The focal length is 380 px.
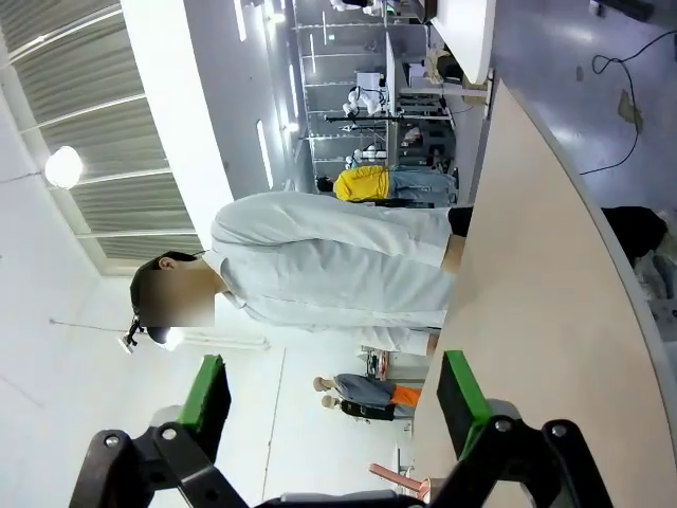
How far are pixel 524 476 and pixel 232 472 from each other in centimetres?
539.6

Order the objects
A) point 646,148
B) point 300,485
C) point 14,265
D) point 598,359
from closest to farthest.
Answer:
point 598,359 < point 646,148 < point 14,265 < point 300,485

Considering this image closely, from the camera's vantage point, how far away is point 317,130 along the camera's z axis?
5.79 meters

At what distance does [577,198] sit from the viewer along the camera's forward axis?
26.6 cm

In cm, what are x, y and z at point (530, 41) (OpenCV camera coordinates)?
(117.3, -134.4, 188.7)

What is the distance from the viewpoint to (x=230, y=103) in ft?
11.29

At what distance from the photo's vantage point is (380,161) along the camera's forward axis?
4.86 meters

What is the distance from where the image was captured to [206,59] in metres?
2.89

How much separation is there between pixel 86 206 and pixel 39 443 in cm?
308.4

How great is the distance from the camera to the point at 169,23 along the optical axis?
257.5 centimetres

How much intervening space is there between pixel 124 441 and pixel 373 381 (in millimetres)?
4476

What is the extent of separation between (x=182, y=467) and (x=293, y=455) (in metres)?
5.41

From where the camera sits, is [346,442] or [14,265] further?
[346,442]

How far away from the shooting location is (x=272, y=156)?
4.73 meters

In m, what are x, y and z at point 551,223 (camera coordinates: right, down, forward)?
(0.194, -0.034, 0.315)

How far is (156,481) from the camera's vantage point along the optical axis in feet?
0.28

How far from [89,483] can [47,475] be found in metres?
5.41

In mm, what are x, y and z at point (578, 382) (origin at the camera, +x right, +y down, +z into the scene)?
(188, 96, 252)

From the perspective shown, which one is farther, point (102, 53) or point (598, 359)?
point (102, 53)

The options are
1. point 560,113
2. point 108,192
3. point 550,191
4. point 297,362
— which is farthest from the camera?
point 297,362

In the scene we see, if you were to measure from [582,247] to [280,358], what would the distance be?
230.29 inches

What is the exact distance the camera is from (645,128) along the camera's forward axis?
1.00m
